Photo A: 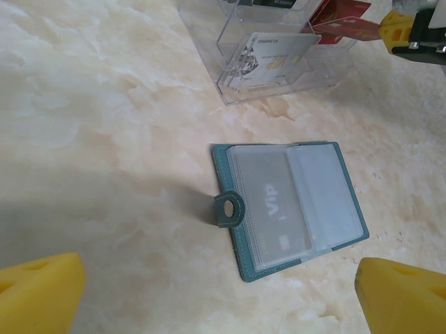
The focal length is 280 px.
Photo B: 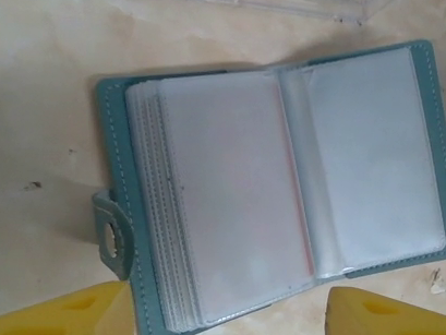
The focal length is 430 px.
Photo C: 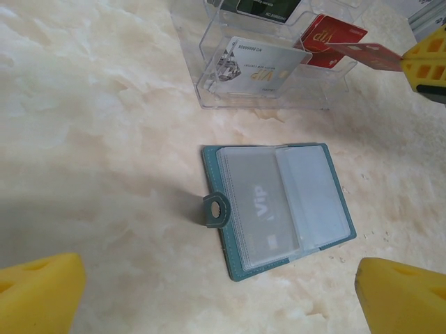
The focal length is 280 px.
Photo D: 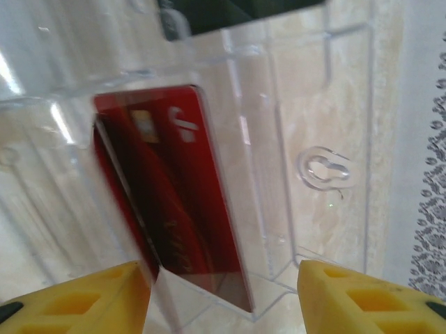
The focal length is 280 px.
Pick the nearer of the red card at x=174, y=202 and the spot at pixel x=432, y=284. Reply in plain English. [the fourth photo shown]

Checking the red card at x=174, y=202 against the spot at pixel x=432, y=284, the one with less depth is the red card at x=174, y=202.

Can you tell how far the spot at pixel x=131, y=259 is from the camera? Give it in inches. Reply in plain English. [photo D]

The spot at pixel x=131, y=259 appears at a camera distance of 5.9 inches.

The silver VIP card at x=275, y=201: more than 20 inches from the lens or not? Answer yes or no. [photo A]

no

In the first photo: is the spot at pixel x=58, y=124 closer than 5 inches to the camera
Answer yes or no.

no

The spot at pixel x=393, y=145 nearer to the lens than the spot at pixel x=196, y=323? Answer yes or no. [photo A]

no

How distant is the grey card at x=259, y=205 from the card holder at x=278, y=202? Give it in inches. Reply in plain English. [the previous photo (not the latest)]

The actual distance between the card holder at x=278, y=202 and the grey card at x=259, y=205 is close to 0.8 inches.

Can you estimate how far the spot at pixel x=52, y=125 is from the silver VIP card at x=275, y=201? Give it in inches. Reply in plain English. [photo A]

The segment joining the silver VIP card at x=275, y=201 and the spot at pixel x=52, y=125 has a length of 6.5 inches.

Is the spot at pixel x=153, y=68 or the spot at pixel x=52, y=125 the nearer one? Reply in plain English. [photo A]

Comparing the spot at pixel x=153, y=68 with the spot at pixel x=52, y=125, the nearer to the camera is the spot at pixel x=52, y=125.

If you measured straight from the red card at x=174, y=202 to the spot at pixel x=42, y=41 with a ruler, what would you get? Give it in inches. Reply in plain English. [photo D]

A straight line from the red card at x=174, y=202 to the spot at pixel x=42, y=41 would be 3.2 inches long.

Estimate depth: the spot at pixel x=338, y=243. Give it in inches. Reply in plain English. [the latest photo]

The z-distance from the camera to the spot at pixel x=338, y=243 is 13.6 inches.

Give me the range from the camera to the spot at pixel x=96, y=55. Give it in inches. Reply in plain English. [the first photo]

The distance between the lens and the spot at pixel x=96, y=55 is 7.6 inches.

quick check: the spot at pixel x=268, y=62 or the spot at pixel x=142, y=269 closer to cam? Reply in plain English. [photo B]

Of the spot at pixel x=268, y=62 and the spot at pixel x=142, y=269, the lower depth value goes to the spot at pixel x=142, y=269.

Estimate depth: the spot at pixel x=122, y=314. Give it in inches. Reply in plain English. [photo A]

The spot at pixel x=122, y=314 appears at a camera distance of 5.8 inches.

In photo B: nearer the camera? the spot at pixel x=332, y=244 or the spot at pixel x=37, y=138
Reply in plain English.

Weighing the spot at pixel x=332, y=244 against the spot at pixel x=37, y=138 for camera distance, the nearer is the spot at pixel x=37, y=138.

